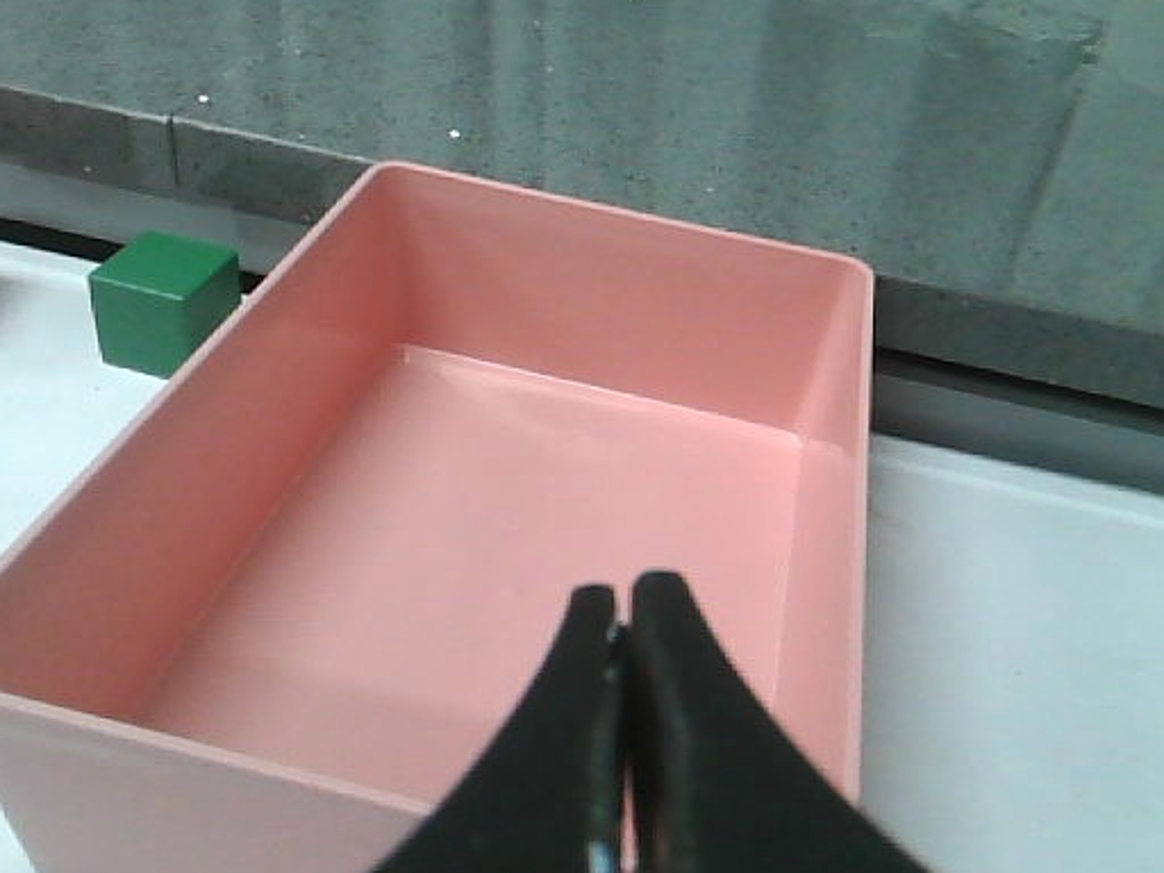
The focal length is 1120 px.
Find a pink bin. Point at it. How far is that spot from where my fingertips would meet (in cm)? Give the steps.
Where the fingertips would meet: pixel (648, 665), depth ≈ 11.7 cm
Pink bin: pixel (446, 499), depth ≈ 49.2 cm
Forward = object depth − fingertip depth = 49.2 − 11.7 = 37.5 cm
Right of the fingertips ≈ -7.9 cm
Down from the fingertips ≈ 3.0 cm
Straight-line distance = √(forward² + right² + down²) = √(37.5² + (-7.9)² + 3.0²) = 38.4 cm
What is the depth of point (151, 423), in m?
0.366
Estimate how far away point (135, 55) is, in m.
0.607
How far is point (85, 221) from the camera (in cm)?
60.6
